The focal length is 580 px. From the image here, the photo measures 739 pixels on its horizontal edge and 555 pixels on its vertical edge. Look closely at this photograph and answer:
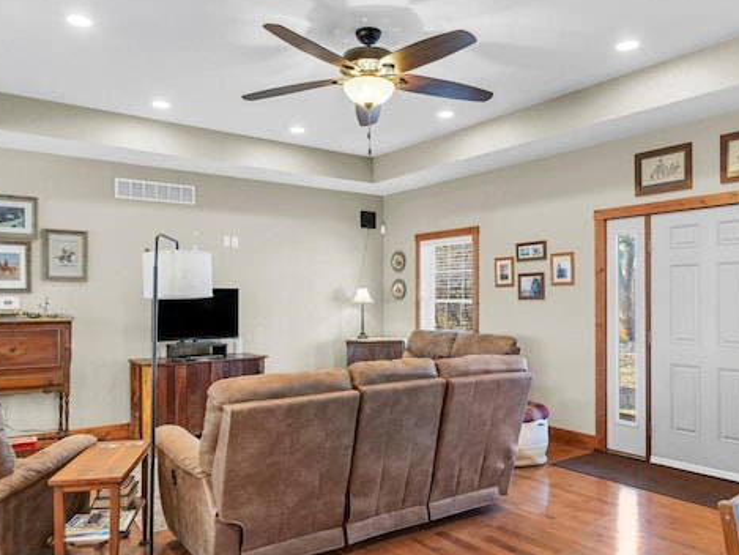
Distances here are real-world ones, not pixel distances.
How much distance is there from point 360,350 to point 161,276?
164 inches

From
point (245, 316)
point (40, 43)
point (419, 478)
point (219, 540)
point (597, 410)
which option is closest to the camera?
point (219, 540)

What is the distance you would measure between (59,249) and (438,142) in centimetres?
397

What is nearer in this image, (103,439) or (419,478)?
(419,478)

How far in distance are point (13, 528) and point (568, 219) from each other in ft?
16.1

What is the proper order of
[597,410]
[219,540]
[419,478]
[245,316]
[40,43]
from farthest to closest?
1. [245,316]
2. [597,410]
3. [40,43]
4. [419,478]
5. [219,540]

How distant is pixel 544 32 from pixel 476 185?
2.87m

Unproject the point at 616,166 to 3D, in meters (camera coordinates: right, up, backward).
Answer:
(2.22, 0.99, -5.19)

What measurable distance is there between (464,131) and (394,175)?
1.15 m

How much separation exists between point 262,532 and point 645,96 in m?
3.98

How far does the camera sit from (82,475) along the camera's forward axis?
261 centimetres

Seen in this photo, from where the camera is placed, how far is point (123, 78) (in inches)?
180

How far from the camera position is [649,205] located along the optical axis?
4.91 meters

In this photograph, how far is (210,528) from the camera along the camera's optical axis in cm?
275

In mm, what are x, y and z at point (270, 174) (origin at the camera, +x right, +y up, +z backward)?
(-1114, 1160, -6590)

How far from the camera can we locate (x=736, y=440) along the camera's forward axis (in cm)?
435

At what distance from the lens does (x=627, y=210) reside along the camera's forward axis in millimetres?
5069

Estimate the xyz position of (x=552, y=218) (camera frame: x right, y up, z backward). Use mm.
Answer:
(1817, 585, -5749)

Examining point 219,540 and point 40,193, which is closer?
point 219,540

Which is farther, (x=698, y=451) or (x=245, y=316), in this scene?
(x=245, y=316)

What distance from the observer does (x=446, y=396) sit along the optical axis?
3276mm

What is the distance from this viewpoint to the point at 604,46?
4.00m

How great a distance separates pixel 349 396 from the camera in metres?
2.88
